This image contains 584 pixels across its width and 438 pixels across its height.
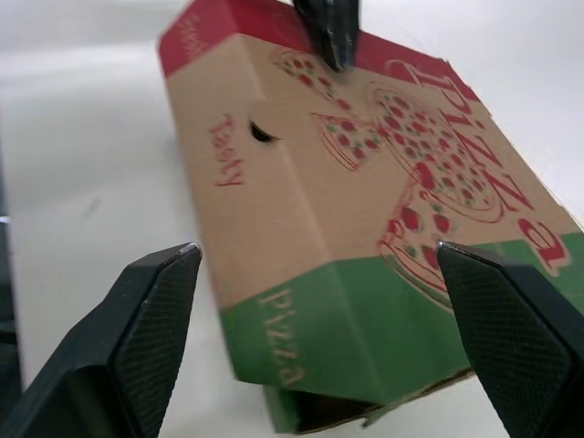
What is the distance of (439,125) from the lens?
223mm

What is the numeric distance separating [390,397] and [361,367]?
11 millimetres

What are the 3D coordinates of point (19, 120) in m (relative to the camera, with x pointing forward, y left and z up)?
(0.240, 0.186, 0.066)

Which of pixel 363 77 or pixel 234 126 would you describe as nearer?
pixel 234 126

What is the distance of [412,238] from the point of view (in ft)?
0.474

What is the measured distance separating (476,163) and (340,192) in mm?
124

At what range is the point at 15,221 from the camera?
0.674 feet

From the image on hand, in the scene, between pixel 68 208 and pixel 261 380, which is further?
pixel 68 208

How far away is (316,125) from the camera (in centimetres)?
15.6

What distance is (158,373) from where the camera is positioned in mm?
71

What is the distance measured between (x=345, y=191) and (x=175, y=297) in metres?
0.080

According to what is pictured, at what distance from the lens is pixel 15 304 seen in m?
0.183

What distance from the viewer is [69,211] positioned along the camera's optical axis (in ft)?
0.704

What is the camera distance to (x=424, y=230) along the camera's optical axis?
0.501 feet

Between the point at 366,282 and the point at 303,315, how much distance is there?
0.023m

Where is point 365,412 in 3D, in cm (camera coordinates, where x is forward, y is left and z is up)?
(11.7, -2.3, -6.4)

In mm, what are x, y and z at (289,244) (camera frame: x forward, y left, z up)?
(121, 2, -8)

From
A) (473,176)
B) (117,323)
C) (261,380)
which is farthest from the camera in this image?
(473,176)

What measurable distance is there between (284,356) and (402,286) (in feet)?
0.155

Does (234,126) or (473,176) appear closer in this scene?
(234,126)

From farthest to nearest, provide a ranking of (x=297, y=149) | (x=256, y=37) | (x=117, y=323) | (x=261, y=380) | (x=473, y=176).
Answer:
(x=473, y=176) > (x=256, y=37) > (x=297, y=149) > (x=261, y=380) > (x=117, y=323)

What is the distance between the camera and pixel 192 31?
0.604 ft

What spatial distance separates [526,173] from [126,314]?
26.0 cm
